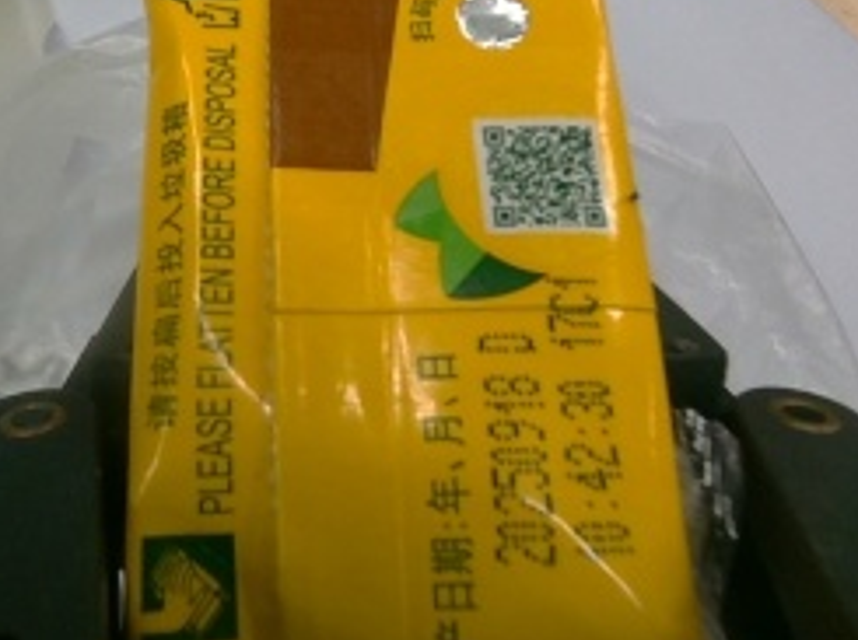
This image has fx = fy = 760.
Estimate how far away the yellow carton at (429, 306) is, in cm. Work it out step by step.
Real span ≈ 4.9 cm
Edges: (140, 318), (654, 298)
Span in pixels = √((654 - 140)² + (318 - 298)²) = 514 px
Distance = focal length · real span / span in pixels = 760 · 4.9 / 514 = 7.2 cm
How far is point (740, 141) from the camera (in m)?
0.246
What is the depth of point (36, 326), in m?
0.215
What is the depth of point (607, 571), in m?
0.064
